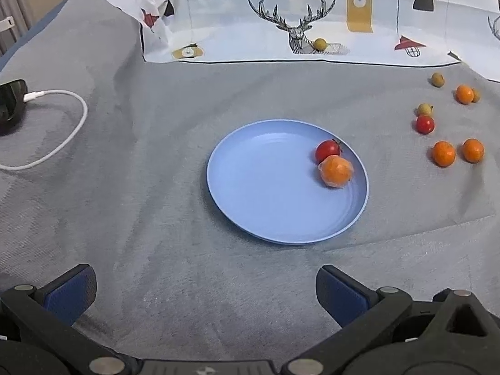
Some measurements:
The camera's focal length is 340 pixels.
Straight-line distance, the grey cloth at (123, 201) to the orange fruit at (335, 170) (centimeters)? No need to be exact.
26cm
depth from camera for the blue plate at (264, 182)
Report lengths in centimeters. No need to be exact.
41cm
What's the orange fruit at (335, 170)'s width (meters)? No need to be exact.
0.04m
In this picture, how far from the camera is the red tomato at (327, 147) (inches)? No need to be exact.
16in
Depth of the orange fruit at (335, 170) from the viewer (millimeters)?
384mm
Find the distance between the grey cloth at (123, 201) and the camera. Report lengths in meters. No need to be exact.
0.41m
